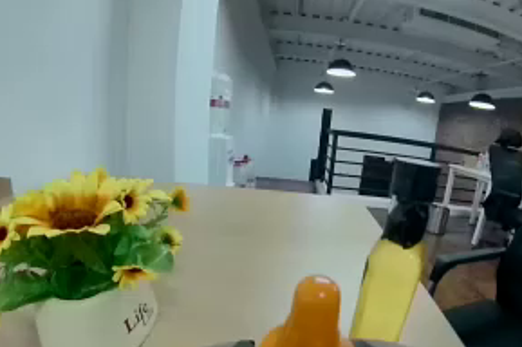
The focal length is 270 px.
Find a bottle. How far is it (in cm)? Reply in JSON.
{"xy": [394, 266], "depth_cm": 18.2}
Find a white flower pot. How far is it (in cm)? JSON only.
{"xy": [93, 333], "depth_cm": 17.9}
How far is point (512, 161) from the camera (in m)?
2.10
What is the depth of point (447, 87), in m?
5.01
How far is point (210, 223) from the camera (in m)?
0.56
